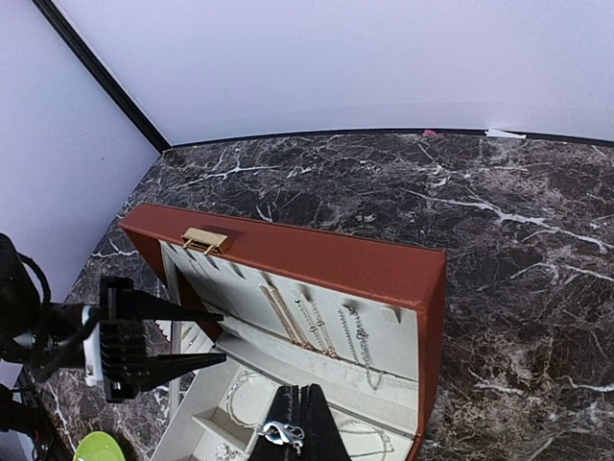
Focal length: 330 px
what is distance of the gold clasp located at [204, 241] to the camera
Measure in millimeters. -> 164
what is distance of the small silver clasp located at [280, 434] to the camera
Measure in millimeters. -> 66
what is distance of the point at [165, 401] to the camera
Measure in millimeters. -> 380
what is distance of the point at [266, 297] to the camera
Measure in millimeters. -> 209
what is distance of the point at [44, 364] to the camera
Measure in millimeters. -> 193
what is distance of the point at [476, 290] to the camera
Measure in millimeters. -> 305
